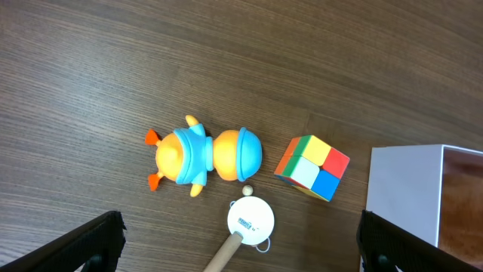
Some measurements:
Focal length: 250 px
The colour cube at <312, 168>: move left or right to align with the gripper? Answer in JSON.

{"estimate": "left"}

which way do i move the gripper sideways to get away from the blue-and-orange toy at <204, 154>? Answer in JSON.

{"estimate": "right"}

